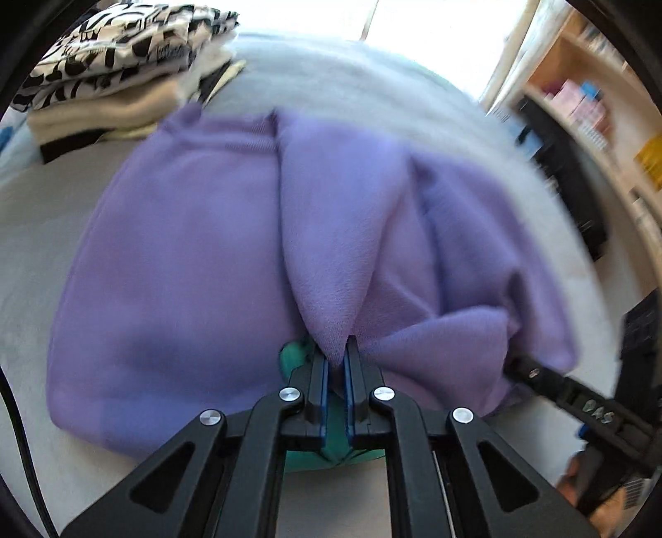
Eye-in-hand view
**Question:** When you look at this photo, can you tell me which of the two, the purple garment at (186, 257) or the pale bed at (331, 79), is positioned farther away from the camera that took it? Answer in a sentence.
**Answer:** The pale bed lies farther out.

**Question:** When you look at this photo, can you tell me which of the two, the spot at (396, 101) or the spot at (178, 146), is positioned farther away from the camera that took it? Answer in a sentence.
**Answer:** The spot at (396, 101) lies farther out.

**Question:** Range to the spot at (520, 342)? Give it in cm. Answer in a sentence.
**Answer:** The spot at (520, 342) sits about 14.7 centimeters away.

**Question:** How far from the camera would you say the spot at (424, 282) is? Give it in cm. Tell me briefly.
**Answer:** Estimated at 15.0 centimeters.

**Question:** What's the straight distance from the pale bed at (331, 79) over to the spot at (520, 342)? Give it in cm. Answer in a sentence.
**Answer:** My estimate is 47.7 centimeters.

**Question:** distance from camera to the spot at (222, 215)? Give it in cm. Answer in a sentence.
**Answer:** The camera is 14.6 centimeters from the spot at (222, 215).

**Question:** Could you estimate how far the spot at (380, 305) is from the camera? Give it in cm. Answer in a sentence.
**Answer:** The spot at (380, 305) sits about 12.9 centimeters away.

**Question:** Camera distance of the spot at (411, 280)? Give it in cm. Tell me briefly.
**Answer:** Estimated at 14.4 centimeters.

